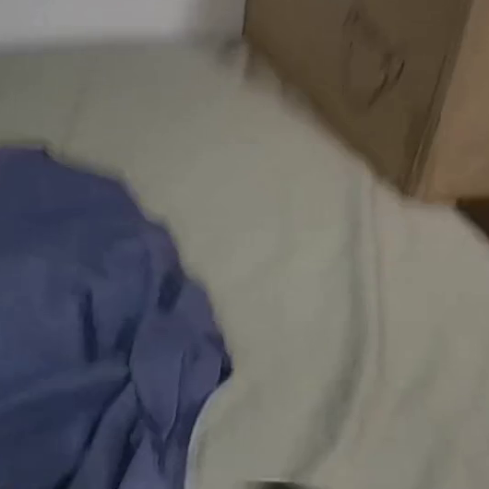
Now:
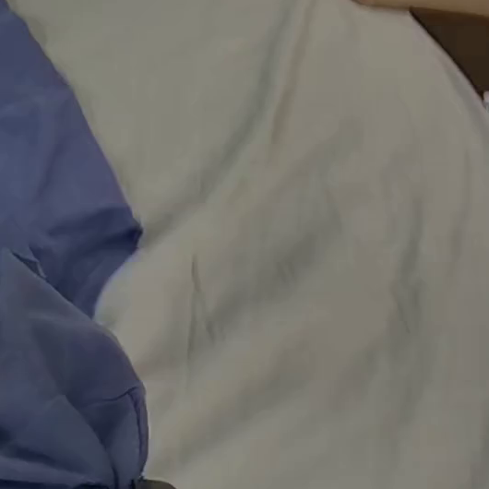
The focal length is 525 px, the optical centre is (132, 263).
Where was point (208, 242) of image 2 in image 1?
[344, 488]
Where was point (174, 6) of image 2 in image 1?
[249, 221]
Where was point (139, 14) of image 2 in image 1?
[217, 230]
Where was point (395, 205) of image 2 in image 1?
out of view
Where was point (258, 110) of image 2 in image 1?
[357, 338]
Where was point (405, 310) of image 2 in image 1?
out of view
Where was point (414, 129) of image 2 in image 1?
out of view
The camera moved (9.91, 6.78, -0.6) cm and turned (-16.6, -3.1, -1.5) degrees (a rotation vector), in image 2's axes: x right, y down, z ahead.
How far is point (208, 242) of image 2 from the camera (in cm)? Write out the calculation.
Match in image 1: (344, 488)
Lens distortion: too large to triangulate
Depth ≈ 31.6 cm
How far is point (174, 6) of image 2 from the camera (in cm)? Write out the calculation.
Match in image 1: (249, 221)
Lens distortion: too large to triangulate
Depth ≈ 45.7 cm
